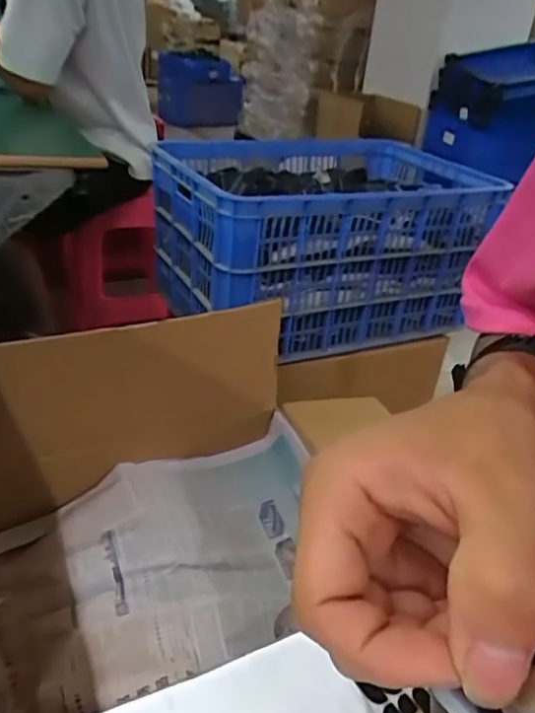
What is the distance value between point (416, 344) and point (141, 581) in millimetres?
668

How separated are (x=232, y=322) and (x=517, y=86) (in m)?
2.33

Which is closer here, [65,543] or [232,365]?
[65,543]

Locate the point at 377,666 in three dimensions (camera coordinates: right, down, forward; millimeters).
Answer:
(29, 81, 150)

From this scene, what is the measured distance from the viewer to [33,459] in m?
0.77

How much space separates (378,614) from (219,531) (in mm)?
655

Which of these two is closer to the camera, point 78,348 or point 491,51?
point 78,348

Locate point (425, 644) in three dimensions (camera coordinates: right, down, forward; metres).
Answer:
(0.042, 0.076, 0.152)

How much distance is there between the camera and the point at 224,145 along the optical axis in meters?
1.15

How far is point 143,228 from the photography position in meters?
1.66

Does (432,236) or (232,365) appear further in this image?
(432,236)

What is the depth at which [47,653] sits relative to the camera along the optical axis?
645 millimetres

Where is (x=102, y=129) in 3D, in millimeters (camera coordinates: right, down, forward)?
(-460, -634, 1591)

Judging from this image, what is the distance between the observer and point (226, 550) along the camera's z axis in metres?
0.76

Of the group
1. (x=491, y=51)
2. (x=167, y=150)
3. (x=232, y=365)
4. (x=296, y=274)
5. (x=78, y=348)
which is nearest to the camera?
(x=78, y=348)

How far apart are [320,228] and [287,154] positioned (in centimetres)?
38.9

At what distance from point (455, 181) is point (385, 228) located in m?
0.27

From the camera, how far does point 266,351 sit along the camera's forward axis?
2.793 ft

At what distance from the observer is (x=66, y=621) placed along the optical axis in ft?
2.08

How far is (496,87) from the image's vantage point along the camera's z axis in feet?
8.00

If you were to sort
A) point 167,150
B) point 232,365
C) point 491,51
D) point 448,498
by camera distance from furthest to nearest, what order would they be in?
point 491,51 > point 167,150 > point 232,365 > point 448,498

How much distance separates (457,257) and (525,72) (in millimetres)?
1897

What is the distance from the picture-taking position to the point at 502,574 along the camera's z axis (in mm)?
141
